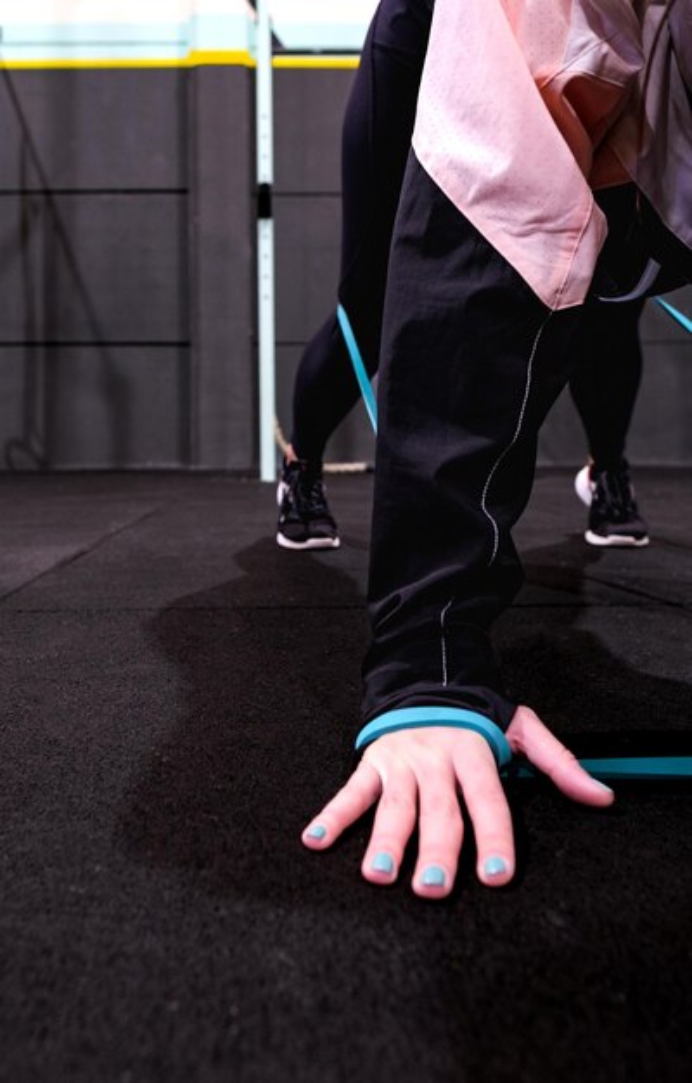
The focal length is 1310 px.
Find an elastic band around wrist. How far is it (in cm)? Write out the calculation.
Pixel: (438, 720)
Edge pixels: (369, 722), (504, 734)
Size in the image = sqrt((504 - 369)**2 + (734 - 722)**2) = 136 px
Actual size ~ 8.7 cm
Depth = focal length * actual size / size in the image = 1310 * 8.7 / 136 = 83.8 cm
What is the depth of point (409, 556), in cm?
87.6
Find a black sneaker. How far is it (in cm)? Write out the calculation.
Pixel: (305, 509)
Edge pixels: (294, 462), (312, 547)
Size in the image = sqrt((312 - 294)**2 + (547 - 462)**2) = 87 px
Actual size ~ 13.2 cm
Depth = focal length * actual size / size in the image = 1310 * 13.2 / 87 = 198.8 cm
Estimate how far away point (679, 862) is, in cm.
77.9
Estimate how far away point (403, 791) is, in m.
0.801
